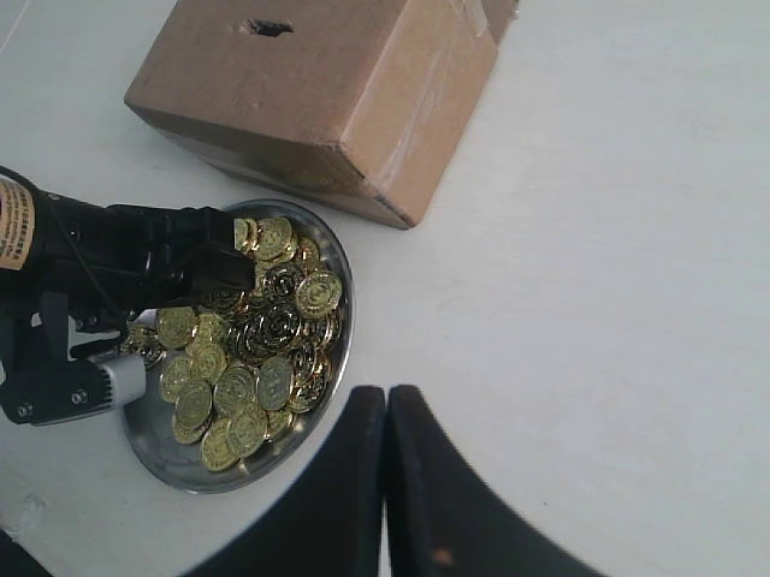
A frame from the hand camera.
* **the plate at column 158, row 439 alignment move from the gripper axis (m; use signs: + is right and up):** [-0.153, -0.185]
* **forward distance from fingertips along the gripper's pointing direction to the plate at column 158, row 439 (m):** 0.246
